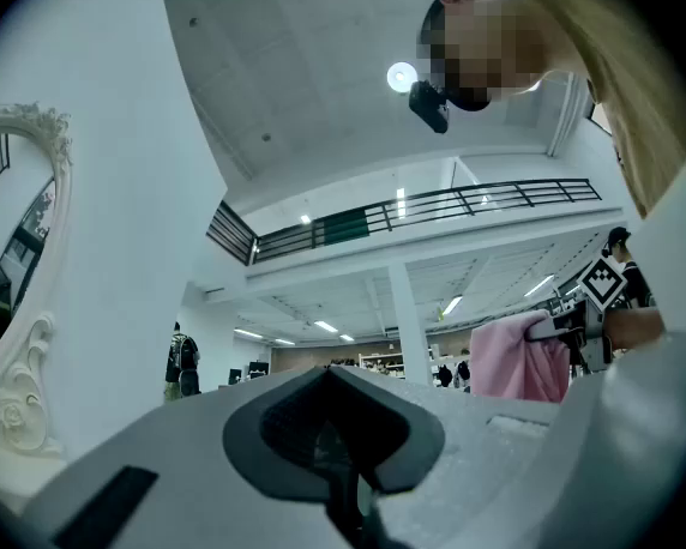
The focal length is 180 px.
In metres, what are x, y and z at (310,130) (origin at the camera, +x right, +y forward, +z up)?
(-0.695, 3.426, 3.290)

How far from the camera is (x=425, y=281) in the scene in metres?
3.433

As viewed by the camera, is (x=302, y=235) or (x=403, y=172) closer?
(x=302, y=235)

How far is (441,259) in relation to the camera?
230.0 cm

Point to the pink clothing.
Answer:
[519, 360]

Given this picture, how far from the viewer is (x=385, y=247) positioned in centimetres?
246.9

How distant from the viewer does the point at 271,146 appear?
148.15 inches

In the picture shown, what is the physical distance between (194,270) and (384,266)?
2817mm

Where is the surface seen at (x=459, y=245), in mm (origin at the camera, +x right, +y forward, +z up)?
(1555, 2198, 386)

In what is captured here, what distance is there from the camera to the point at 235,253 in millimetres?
2897

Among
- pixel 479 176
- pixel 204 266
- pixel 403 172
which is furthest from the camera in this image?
pixel 403 172

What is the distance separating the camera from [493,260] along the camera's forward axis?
2707 mm

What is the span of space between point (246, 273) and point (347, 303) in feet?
7.350

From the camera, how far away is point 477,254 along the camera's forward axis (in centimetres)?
222.5

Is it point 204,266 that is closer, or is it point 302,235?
point 204,266

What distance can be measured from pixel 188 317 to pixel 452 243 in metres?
4.578

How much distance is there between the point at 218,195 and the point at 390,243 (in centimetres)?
206.4

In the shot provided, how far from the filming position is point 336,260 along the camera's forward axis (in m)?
2.588
